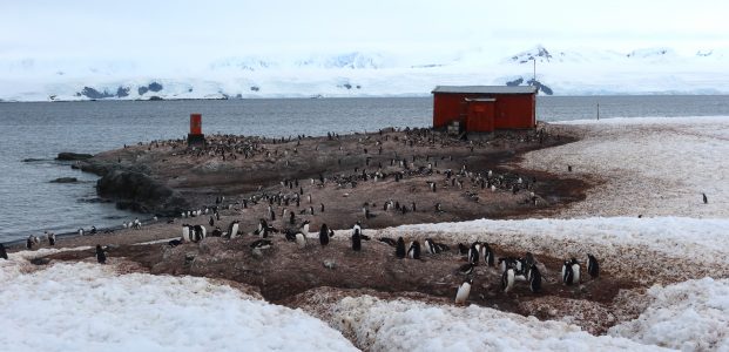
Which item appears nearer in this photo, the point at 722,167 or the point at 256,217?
the point at 256,217

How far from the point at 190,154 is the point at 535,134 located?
30761 millimetres

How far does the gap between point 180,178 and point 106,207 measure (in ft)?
26.8

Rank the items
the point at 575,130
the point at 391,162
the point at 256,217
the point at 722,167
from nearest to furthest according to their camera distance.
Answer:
the point at 256,217, the point at 722,167, the point at 391,162, the point at 575,130

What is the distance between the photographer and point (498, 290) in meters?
21.2

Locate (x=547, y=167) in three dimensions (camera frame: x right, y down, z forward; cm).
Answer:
(1295, -62, 5222)

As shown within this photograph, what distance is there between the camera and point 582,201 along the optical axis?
40.5 meters

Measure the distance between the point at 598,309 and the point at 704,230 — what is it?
348 inches

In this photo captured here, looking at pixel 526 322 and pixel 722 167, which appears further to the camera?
pixel 722 167

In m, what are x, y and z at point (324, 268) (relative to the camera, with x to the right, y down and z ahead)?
(-1.23, 2.84, 22.77)

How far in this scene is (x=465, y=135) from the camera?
2581 inches

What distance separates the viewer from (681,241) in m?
24.8

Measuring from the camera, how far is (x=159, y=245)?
90.6ft

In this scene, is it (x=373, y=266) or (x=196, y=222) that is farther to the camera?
(x=196, y=222)

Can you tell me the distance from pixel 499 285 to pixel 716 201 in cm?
2204

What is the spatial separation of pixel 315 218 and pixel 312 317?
18922 mm

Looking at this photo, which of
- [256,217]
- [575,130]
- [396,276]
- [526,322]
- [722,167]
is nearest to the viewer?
[526,322]

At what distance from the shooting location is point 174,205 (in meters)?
49.6

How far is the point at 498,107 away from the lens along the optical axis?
66500 mm

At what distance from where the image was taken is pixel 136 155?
71438 millimetres

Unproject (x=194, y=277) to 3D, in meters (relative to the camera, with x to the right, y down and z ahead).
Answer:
(-5.09, 3.04, 22.09)

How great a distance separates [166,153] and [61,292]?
49967 millimetres

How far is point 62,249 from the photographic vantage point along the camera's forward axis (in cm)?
2991
